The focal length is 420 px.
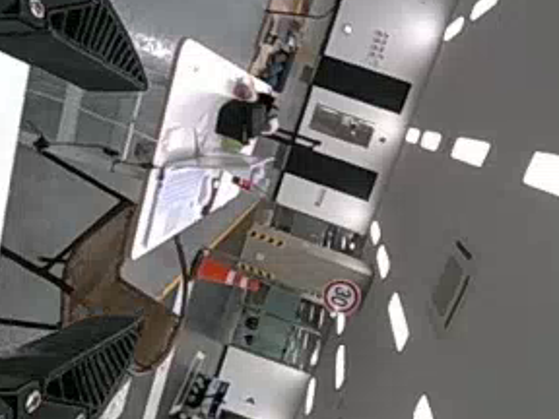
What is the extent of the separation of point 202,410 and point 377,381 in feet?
13.607

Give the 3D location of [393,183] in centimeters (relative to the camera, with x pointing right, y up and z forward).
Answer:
(242.9, 56.1, 887.8)

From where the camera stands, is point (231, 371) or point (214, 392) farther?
point (231, 371)

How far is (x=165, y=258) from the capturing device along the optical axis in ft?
13.602

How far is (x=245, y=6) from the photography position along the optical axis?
142.38 inches

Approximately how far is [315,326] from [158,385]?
5375mm

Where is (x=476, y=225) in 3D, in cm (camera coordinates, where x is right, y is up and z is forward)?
(194.3, -16.3, 405.3)

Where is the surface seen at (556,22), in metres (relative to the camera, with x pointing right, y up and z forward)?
(2.614, 1.774, 3.799)

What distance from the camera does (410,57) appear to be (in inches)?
353.01

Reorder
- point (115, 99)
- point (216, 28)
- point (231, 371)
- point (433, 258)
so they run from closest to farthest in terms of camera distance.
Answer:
point (115, 99) < point (216, 28) < point (433, 258) < point (231, 371)

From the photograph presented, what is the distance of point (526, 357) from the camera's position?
8.617ft

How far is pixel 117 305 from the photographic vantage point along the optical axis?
5.780 ft

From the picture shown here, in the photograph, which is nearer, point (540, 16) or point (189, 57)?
point (189, 57)

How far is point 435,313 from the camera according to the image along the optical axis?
4298 millimetres

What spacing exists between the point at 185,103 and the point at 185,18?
178.8 centimetres

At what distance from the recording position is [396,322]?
547.4cm

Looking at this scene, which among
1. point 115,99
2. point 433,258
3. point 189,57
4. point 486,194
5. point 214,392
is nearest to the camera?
point 189,57

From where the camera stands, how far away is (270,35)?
4.632 meters

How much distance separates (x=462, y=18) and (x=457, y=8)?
1054 millimetres

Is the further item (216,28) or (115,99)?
(216,28)

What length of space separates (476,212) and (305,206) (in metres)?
5.598

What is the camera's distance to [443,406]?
3.505m

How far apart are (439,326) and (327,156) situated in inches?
228.96
